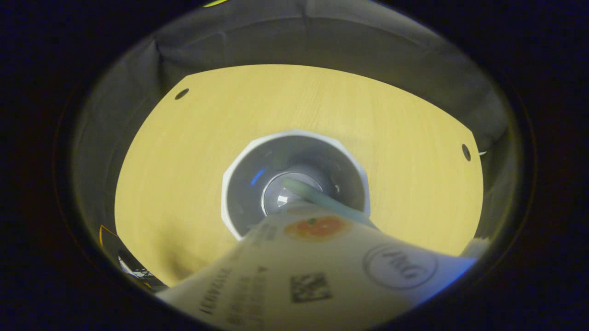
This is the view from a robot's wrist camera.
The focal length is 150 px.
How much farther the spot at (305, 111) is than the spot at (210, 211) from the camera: 52 millimeters.
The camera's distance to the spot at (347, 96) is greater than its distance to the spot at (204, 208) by 64 millimeters.
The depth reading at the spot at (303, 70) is 296 millimeters.
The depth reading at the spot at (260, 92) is 264 millimeters.
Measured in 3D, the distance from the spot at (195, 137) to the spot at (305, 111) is 211 millimeters.
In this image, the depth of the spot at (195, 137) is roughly 230 millimeters.
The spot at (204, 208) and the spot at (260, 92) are 269 millimeters apart.
